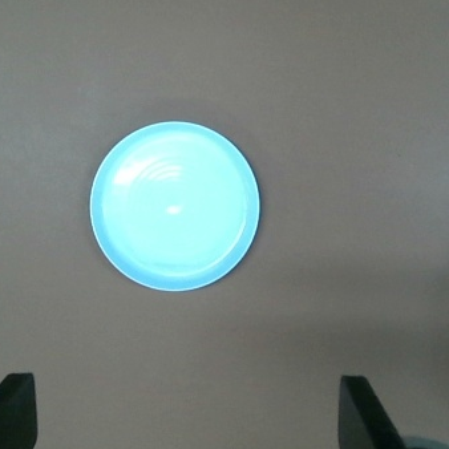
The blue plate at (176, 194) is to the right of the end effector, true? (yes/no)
no
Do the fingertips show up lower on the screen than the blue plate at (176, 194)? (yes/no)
yes
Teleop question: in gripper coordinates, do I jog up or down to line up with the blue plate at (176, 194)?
up
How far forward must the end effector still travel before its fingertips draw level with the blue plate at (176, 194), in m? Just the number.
0.418
